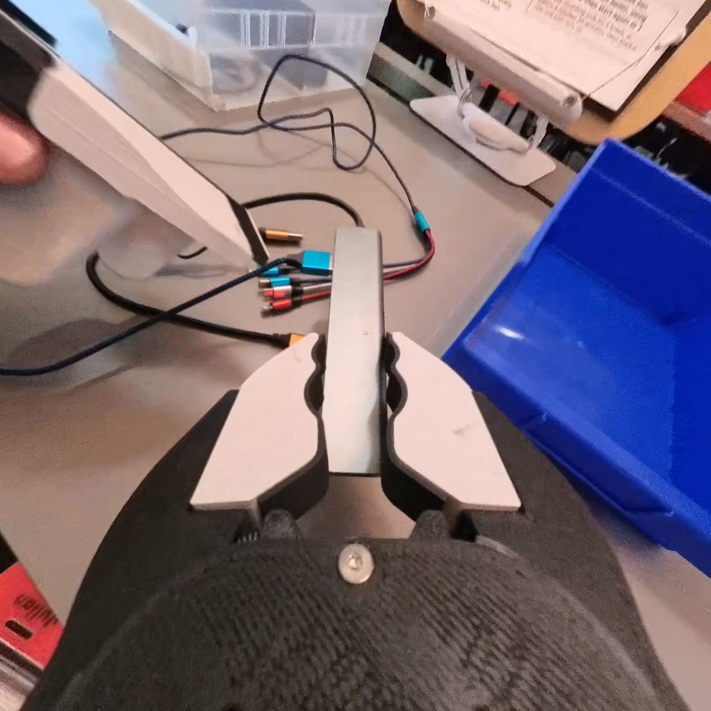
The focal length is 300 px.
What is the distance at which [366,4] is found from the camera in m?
0.356

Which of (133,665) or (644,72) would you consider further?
(644,72)

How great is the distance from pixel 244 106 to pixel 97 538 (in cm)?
41.7

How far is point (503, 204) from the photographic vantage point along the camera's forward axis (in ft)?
1.262

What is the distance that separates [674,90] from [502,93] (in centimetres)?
322.9

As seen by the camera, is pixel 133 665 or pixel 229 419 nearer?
pixel 133 665

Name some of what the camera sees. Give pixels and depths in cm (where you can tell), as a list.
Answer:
- blue bin [615, 327]: 30.8 cm
- blue-plugged cable [315, 262]
- grey hub [356, 307]: 14.7 cm

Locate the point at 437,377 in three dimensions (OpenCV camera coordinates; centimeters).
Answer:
(2.7, 0.7, 9.9)

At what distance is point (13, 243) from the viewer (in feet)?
0.271

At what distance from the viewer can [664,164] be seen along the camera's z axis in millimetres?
1243

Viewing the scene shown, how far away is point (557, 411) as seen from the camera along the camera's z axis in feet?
0.542

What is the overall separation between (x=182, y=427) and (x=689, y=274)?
0.469 meters

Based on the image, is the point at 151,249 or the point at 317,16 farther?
the point at 317,16

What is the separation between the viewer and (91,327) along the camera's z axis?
0.568ft

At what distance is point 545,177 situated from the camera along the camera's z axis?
0.464m

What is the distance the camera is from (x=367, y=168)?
34.2cm

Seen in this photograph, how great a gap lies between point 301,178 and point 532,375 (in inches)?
11.15

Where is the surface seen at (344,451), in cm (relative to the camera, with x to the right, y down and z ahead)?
(-0.4, 3.7, 11.4)
